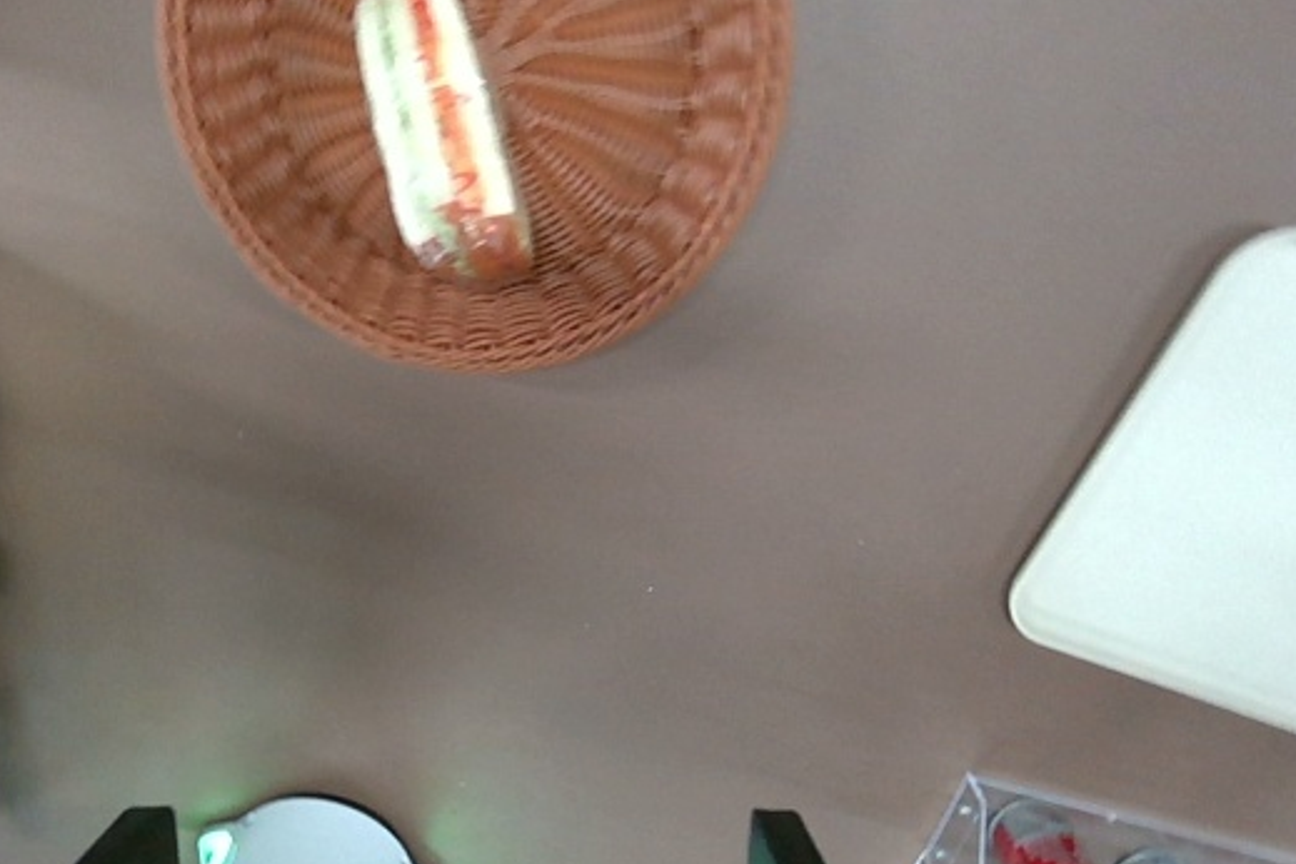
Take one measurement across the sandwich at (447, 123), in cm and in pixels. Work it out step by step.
Physical span ≈ 5.6 cm
Edge pixels: (374, 146), (494, 110)
Span in pixels = sqrt((494 - 374)^2 + (146 - 110)^2) = 125 px
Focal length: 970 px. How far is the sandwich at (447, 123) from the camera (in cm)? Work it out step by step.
Depth = focal length * physical span / span in pixels = 970 * 5.6 / 125 = 43.5 cm
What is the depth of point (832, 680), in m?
0.645
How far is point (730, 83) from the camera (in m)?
0.470
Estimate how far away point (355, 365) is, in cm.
57.9
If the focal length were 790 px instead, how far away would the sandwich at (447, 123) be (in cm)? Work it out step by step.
Depth = focal length * physical span / span in pixels = 790 * 5.6 / 125 = 35.4 cm
